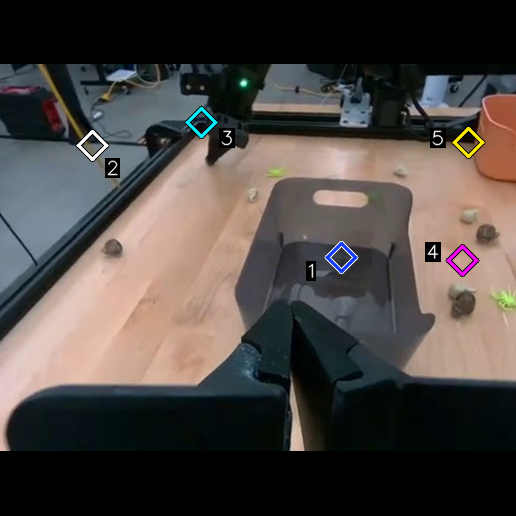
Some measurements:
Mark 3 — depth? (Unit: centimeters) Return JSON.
{"value_cm": 72.0}
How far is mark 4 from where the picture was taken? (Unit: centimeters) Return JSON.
{"value_cm": 38.7}
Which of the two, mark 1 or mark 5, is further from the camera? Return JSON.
{"value": "mark 5"}
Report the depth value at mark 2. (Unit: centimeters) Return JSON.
{"value_cm": 316.3}
